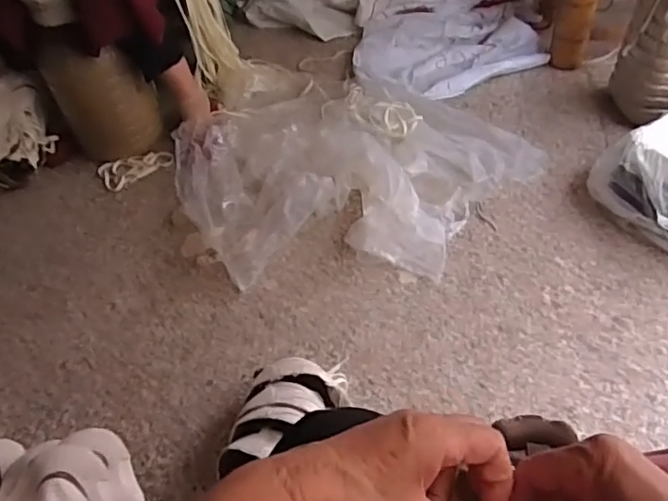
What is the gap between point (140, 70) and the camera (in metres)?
1.167

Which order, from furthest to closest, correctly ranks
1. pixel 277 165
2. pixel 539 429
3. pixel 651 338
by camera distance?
1. pixel 277 165
2. pixel 651 338
3. pixel 539 429

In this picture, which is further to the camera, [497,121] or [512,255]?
[497,121]

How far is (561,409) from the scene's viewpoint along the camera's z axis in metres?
0.859

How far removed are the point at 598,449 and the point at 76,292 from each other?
980 millimetres

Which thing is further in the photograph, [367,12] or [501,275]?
[367,12]

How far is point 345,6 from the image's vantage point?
5.603ft

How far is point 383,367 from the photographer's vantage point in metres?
0.932

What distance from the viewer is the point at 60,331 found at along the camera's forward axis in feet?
3.320

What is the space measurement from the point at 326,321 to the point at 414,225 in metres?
0.246

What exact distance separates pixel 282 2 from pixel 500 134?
34.56 inches

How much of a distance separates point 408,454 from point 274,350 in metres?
0.687

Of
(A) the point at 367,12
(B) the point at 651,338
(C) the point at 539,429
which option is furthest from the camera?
(A) the point at 367,12

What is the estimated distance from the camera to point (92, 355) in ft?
3.208

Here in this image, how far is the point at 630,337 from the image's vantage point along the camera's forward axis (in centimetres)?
93.3

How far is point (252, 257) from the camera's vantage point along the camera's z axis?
3.492 feet

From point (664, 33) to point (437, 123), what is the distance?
493mm

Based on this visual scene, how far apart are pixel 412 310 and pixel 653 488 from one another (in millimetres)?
732

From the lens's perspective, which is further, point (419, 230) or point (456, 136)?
point (456, 136)

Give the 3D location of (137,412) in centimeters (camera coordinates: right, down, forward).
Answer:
(-30.0, 24.8, 90.6)

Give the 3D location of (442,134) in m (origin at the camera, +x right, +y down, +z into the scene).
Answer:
(0.240, -0.256, 1.246)

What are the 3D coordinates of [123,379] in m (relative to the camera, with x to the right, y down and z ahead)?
(-0.336, 0.206, 0.945)

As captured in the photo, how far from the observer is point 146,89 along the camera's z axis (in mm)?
1269
